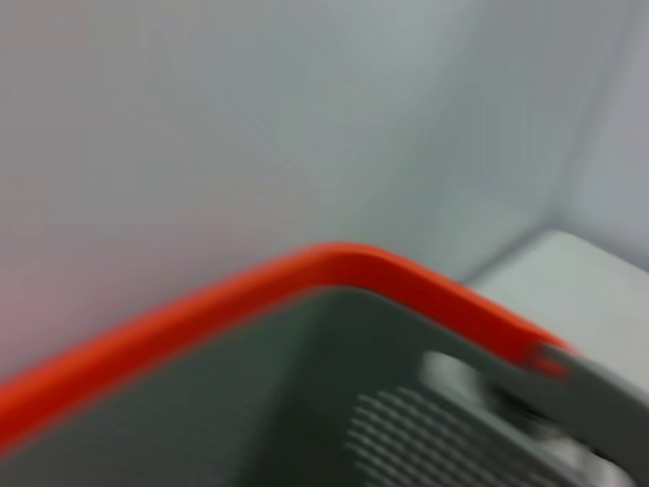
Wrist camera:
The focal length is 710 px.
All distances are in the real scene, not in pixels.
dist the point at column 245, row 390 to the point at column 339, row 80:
7.0 inches.
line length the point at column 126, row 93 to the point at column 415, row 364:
8.5 inches.
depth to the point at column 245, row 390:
15.2 inches.
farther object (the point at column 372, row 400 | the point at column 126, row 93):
The point at column 372, row 400.
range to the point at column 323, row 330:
16.0 inches.
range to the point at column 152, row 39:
10.8 inches.
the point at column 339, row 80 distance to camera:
15.3 inches.
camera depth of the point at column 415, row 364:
15.7 inches.
